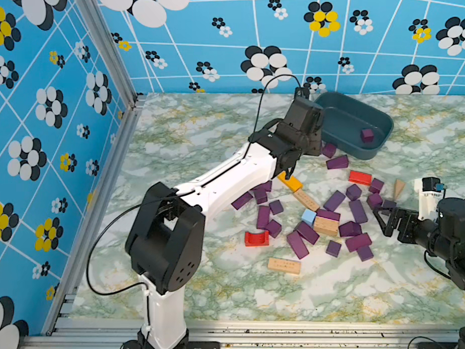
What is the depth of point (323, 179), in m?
1.032
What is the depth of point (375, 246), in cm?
91.0
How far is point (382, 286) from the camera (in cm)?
85.3
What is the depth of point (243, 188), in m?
0.584
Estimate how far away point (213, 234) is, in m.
0.931
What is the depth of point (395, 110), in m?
1.198
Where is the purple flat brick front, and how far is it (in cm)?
(353, 243), 91.7 cm
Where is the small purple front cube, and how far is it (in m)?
(333, 249), 0.899 m
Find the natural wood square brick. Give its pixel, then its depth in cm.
(322, 226), 91.8 cm
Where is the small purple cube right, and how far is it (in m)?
(364, 253), 0.894 m
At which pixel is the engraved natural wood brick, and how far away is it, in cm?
(304, 199), 98.0 cm
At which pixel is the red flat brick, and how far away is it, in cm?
(364, 178), 101.4 cm
